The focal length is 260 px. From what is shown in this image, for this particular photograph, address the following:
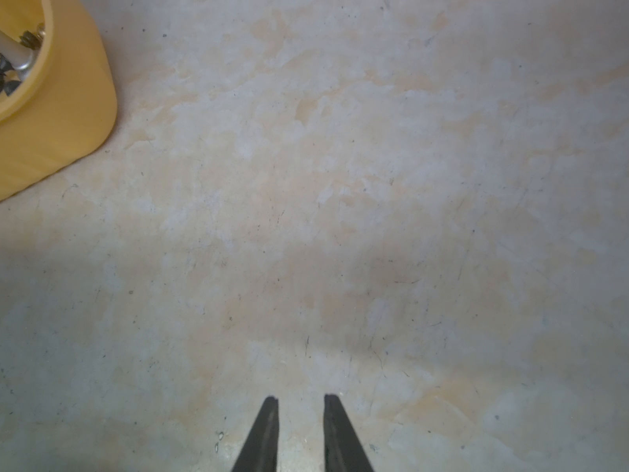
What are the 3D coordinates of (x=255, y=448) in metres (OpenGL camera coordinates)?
(-0.015, -0.051, -0.066)

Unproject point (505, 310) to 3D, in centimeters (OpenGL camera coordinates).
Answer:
(11.2, -4.1, -16.0)

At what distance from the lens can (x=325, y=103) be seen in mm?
199

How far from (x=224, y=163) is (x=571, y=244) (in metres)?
0.229

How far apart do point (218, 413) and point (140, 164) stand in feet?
0.599

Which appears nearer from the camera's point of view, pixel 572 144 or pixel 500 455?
pixel 500 455

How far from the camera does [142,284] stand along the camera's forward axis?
18.8 centimetres

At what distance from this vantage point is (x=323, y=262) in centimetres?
17.7

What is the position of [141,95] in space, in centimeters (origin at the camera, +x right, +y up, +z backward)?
(-14.6, 11.0, -22.0)

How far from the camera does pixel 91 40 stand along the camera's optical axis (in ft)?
0.645

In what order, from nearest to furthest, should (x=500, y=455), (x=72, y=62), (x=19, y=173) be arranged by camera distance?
(x=500, y=455) → (x=72, y=62) → (x=19, y=173)

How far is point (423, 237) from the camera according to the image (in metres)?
0.173

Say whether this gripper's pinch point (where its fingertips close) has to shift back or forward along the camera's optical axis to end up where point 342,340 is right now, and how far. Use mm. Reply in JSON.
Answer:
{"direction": "forward", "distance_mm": 73}

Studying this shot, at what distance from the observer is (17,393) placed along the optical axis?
7.16 inches

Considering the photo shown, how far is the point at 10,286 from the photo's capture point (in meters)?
0.199

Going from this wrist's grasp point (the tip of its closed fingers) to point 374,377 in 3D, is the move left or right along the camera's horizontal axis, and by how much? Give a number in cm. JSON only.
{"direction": "right", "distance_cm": 4.0}

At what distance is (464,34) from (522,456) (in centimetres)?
25.0

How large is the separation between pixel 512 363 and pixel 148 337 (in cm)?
23.2

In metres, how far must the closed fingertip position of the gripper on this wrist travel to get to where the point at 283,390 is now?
0.081

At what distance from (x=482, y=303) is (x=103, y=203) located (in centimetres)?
28.0

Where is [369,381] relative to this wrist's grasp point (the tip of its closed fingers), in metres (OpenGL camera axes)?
(0.037, -0.029, -0.067)

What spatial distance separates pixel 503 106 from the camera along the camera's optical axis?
184mm

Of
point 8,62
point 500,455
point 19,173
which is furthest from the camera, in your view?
point 8,62

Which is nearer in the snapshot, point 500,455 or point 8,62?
point 500,455

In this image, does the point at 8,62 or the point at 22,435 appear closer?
the point at 22,435

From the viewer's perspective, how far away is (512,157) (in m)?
0.177

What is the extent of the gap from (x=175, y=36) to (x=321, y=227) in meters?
0.204
